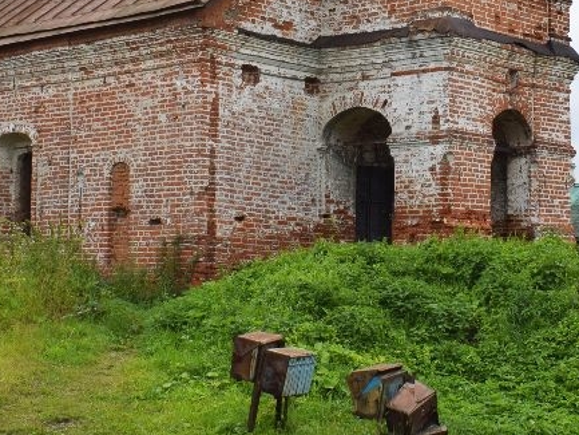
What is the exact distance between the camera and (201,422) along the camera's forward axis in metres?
9.62

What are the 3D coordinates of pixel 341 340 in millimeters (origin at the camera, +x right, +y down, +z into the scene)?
(528, 1212, 11521)

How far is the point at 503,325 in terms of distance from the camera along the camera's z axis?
1175 centimetres

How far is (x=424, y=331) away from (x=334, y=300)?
107 centimetres

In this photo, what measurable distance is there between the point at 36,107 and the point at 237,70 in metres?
3.69

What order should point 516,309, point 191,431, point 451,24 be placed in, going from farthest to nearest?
1. point 451,24
2. point 516,309
3. point 191,431

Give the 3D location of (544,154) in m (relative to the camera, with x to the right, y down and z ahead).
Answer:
(3.84, -0.94, 17.09)

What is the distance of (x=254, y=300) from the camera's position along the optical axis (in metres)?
12.7

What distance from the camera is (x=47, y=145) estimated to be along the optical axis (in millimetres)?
17569

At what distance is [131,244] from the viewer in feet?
53.1

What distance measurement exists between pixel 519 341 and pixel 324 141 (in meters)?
6.00

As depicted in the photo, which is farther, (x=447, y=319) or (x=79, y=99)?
(x=79, y=99)

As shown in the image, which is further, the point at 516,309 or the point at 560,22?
the point at 560,22

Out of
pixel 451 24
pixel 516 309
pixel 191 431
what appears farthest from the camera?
pixel 451 24

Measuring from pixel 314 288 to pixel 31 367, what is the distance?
9.78ft

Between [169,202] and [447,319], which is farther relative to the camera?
[169,202]

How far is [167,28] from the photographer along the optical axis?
15888 mm

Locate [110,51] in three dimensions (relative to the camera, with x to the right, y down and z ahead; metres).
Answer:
(-2.54, -2.38, 16.70)

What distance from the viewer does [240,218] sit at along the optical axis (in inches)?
621

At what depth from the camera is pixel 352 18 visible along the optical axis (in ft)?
54.3

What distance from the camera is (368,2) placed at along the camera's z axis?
53.7 ft

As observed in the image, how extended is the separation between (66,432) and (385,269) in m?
4.73

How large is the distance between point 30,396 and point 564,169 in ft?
31.3
